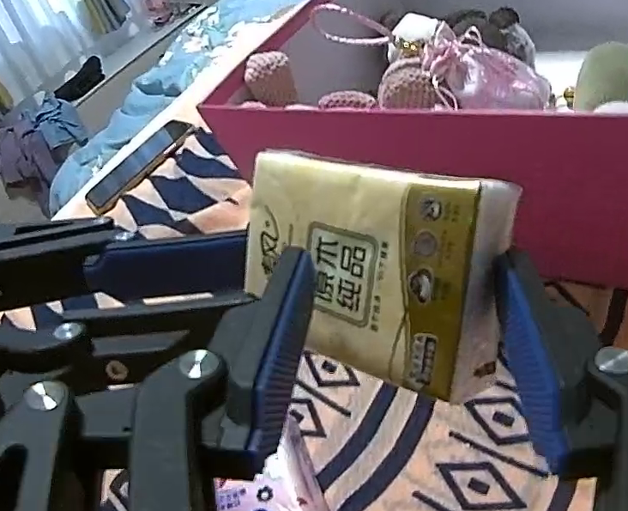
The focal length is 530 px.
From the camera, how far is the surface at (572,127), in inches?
6.4 inches.

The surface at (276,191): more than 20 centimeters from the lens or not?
No.

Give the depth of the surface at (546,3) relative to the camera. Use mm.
354 millimeters.

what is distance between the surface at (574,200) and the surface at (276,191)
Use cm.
12.3 centimeters.

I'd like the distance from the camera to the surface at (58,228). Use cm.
18.4 centimeters.

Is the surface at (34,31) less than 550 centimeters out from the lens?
Yes.

